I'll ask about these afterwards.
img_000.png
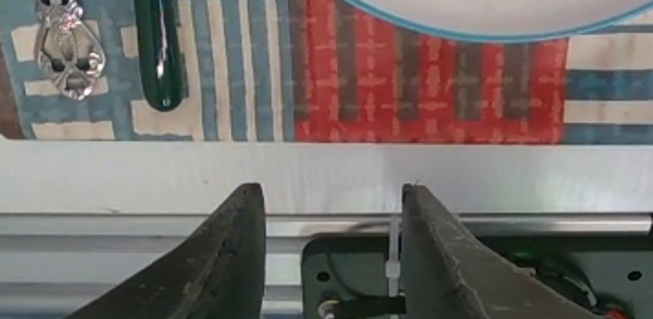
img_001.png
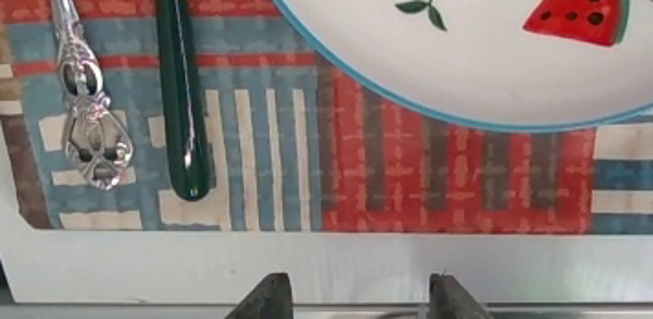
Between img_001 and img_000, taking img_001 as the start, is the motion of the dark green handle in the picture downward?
no
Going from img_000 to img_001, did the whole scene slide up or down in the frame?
down
